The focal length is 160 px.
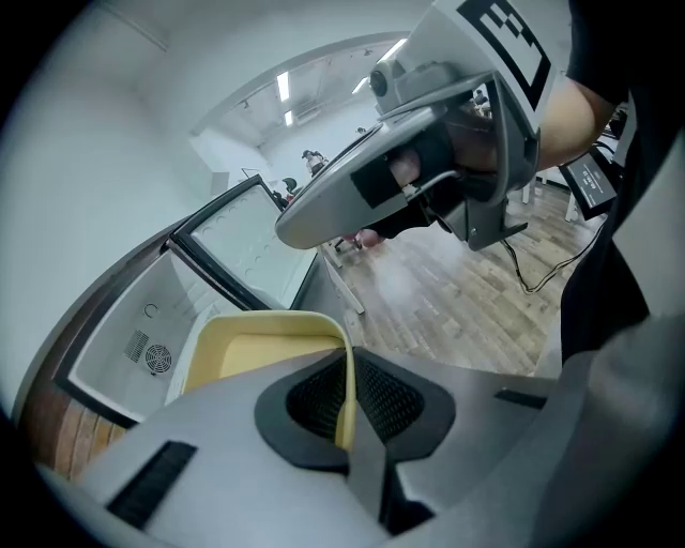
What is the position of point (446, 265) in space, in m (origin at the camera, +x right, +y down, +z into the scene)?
(0.907, -0.054, 1.292)

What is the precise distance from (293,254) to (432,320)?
1.033 m

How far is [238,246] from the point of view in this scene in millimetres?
463

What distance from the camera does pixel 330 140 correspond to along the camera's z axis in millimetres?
3673

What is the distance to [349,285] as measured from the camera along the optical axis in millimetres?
1762

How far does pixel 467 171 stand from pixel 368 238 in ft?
0.273

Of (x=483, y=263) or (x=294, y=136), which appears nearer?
(x=483, y=263)

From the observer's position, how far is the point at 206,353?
0.138 m

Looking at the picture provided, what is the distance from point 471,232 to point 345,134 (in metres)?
5.069

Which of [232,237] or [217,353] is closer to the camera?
[217,353]

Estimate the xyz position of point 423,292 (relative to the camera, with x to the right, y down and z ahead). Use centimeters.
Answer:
(64.9, 17.0, 124.8)

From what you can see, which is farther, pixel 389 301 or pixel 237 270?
pixel 389 301

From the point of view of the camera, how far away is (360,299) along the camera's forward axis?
5.096ft

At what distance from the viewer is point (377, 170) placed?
0.062m

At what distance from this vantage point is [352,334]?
4.328 ft

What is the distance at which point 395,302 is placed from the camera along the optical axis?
1.331 m

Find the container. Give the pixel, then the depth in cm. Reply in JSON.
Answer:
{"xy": [257, 349], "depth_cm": 15.0}

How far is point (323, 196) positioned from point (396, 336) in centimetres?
123.5
